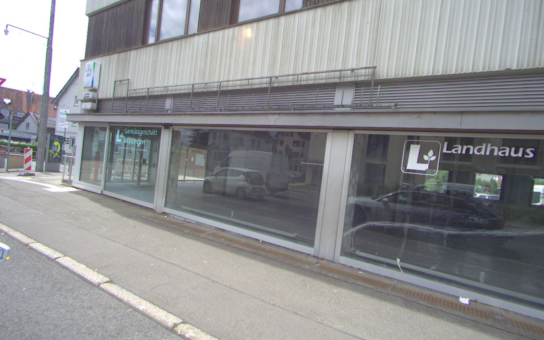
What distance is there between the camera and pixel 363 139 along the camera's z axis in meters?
5.29

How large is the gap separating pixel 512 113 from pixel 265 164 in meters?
9.14

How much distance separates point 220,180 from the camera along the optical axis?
12.6 metres

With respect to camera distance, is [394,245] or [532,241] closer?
[394,245]

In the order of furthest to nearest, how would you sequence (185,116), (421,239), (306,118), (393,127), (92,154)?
(92,154)
(421,239)
(185,116)
(306,118)
(393,127)

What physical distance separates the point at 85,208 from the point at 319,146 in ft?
26.7

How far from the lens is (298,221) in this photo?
808 cm

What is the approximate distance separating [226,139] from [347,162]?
27.6ft

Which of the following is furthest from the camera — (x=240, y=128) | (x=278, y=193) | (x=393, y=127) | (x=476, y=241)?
(x=278, y=193)

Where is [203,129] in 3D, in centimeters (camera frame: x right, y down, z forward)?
(-177, -115, 703)

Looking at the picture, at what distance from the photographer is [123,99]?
8818mm

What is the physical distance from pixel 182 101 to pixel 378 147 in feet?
32.9

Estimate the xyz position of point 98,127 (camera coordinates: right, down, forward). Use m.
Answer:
(-6.03, -1.67, 9.63)

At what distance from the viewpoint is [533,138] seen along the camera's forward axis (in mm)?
3609

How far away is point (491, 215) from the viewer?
1225 cm

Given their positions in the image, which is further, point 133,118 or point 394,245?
point 133,118

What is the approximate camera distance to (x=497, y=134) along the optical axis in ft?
12.5

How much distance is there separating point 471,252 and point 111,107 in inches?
433

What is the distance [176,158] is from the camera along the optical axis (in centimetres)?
774

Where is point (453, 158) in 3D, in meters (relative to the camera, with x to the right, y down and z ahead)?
(8.46, -0.85, 13.12)

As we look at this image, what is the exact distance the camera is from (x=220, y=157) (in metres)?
12.6

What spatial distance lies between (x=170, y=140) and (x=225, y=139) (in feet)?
16.7

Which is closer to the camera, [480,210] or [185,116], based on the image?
[185,116]
